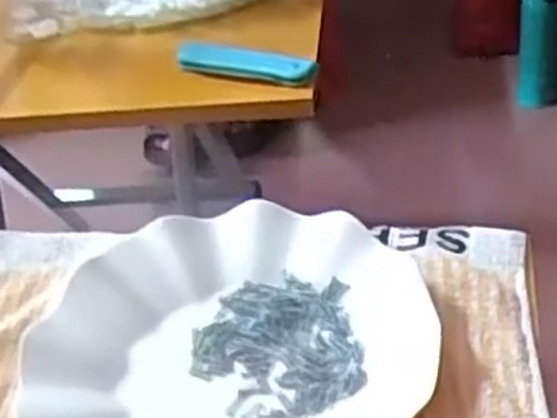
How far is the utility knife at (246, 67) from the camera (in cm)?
60.4
